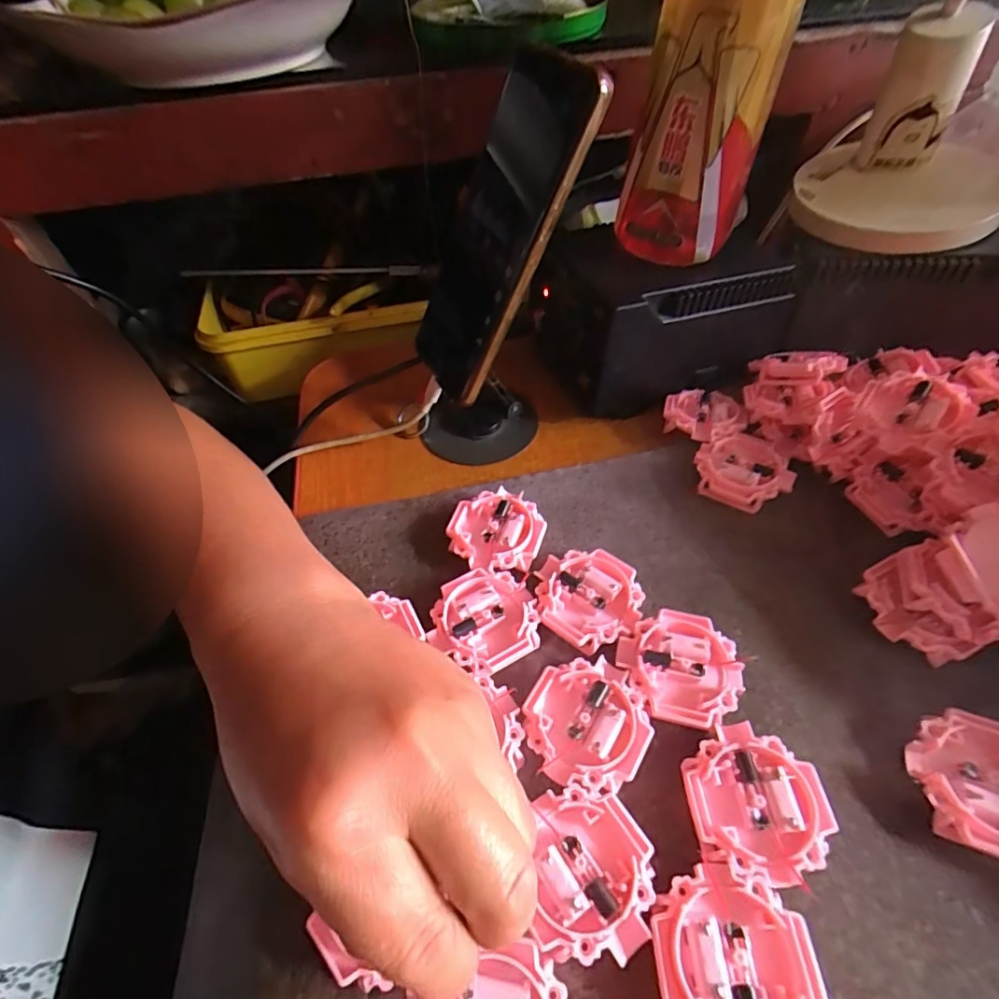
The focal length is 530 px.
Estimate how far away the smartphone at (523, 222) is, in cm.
27.8
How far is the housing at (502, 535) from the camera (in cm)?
30.1
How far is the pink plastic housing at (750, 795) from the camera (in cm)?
21.2
